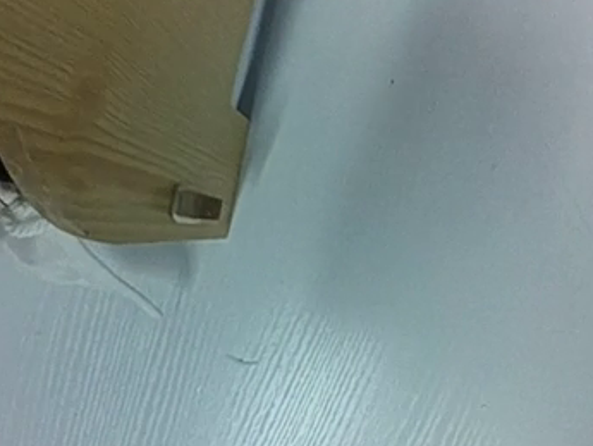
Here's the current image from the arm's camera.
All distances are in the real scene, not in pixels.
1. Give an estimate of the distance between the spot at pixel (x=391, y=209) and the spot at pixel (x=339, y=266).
Close to 3.9 cm.
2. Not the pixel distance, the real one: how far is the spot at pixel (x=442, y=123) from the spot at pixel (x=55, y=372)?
Around 25.7 cm.
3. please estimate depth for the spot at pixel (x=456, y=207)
Roughly 29.1 cm.
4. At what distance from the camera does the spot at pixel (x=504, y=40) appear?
Close to 28.9 cm.
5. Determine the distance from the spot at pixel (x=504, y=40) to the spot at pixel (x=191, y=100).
Approximately 17.1 cm.
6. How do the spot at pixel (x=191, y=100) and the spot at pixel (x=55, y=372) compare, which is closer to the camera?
That's the spot at pixel (x=191, y=100).
